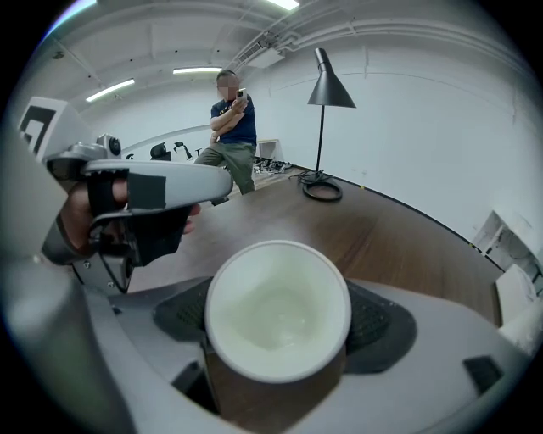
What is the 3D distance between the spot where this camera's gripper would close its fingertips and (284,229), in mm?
190

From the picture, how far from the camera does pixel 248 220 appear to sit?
0.320 meters

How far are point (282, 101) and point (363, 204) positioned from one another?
11.963ft

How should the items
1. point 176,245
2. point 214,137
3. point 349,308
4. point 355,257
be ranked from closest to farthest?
point 349,308 < point 176,245 < point 355,257 < point 214,137

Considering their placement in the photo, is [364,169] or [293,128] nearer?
[364,169]

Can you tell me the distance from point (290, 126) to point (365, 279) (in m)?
3.535

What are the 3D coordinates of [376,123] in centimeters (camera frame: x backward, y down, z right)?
(-148.3, -151.4, 158.9)

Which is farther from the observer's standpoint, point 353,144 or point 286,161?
point 286,161

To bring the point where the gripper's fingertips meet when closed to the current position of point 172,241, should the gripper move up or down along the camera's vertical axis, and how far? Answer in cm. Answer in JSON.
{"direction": "up", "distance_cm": 3.0}

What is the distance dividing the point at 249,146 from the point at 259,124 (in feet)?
11.583

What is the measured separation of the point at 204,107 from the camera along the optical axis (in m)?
3.087

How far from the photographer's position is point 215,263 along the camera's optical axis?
22.1 cm

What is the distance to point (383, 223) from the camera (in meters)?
0.292

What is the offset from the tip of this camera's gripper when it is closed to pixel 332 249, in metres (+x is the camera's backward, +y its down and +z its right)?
(-0.134, 0.014, 0.115)

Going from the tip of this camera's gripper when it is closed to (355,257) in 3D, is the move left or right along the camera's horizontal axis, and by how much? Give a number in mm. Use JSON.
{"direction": "right", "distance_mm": 157}

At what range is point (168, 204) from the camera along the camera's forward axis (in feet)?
0.212

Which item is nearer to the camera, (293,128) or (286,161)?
(293,128)

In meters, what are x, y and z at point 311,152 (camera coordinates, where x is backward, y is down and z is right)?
(-2.716, -1.488, 0.774)

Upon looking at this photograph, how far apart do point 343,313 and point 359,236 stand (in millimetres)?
249

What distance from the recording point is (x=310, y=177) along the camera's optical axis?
1.656 ft

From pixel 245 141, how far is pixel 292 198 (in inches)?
36.02

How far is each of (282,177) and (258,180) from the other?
538mm

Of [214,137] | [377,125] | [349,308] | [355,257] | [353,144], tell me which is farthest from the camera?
[353,144]

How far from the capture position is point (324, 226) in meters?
0.295

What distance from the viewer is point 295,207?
0.365 m

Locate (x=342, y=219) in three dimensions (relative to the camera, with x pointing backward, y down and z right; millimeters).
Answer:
(-314, 7, 168)

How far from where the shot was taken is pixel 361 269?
0.200m
